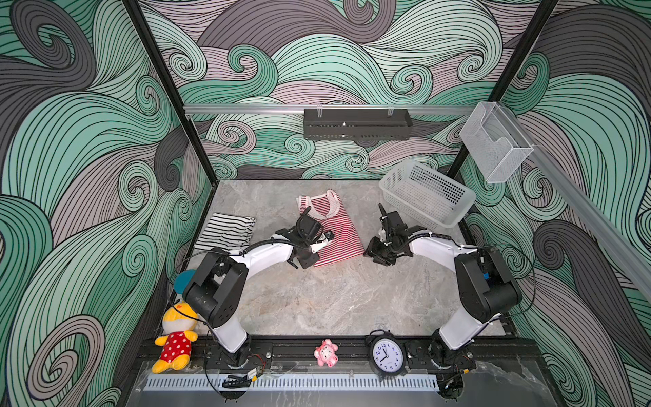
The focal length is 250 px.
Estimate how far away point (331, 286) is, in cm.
89.6
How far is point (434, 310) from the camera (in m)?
0.84
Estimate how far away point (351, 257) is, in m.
0.95
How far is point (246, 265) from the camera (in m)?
0.49
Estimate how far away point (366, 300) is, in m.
0.86
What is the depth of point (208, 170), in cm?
119.4
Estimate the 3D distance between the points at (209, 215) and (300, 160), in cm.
48.4
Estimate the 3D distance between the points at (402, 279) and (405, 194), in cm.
41.8
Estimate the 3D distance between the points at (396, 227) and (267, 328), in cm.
53.0
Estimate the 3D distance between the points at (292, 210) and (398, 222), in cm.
51.2
